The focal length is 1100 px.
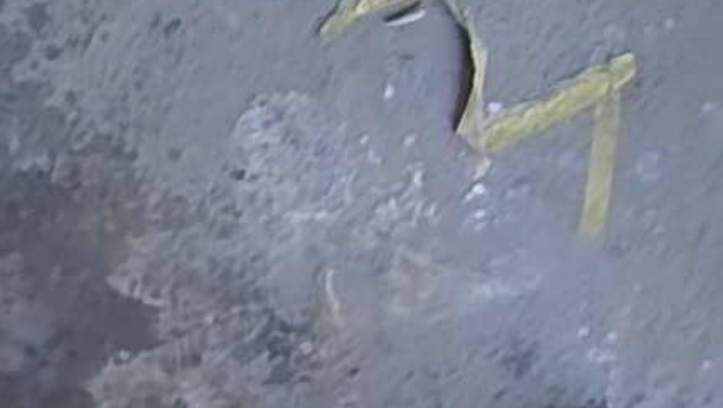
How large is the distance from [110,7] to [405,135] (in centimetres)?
19.6

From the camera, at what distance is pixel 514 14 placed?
0.648 meters

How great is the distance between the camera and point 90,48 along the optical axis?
0.670 meters

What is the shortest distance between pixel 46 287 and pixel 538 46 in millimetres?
340

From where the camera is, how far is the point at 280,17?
658mm

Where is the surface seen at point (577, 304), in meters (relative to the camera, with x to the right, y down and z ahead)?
(0.131, 0.061, 0.671)

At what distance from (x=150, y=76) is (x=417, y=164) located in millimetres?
171

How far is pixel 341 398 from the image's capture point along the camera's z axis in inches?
27.09

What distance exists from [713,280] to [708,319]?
24 millimetres

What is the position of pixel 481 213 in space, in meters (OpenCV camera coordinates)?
(0.072, 0.006, 0.665)

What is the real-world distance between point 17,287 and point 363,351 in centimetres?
22.2

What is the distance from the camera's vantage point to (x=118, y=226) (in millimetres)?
686

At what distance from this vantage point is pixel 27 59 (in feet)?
2.215

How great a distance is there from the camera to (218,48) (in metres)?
0.663

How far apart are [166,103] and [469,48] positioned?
0.187 metres

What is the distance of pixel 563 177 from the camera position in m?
0.657

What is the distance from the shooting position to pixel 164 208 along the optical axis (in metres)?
0.680

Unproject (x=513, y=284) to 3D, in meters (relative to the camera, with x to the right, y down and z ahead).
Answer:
(0.092, 0.049, 0.671)
